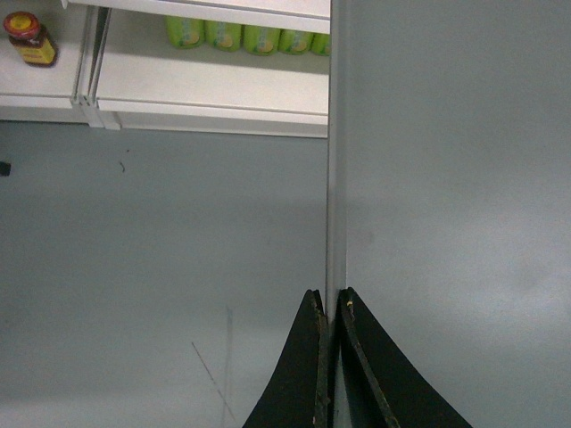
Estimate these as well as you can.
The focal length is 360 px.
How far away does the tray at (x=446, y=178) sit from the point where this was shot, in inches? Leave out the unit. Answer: 4.8
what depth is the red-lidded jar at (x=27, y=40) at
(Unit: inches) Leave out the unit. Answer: 32.1
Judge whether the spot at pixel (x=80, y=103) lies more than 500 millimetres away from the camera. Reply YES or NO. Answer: YES
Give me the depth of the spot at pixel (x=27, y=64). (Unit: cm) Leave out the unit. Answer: 86.7
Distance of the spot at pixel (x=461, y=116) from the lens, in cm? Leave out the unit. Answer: 12.9
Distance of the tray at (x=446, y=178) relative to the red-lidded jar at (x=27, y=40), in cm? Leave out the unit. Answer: 103.3
